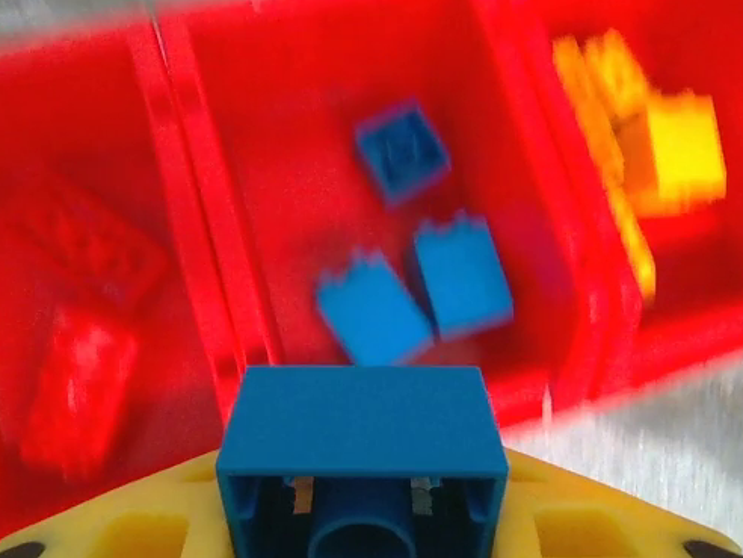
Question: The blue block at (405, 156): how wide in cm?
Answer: 3.3 centimetres.

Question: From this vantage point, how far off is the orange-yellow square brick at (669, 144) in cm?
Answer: 25.6 centimetres.

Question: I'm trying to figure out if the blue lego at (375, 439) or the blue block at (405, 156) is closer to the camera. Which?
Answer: The blue lego.

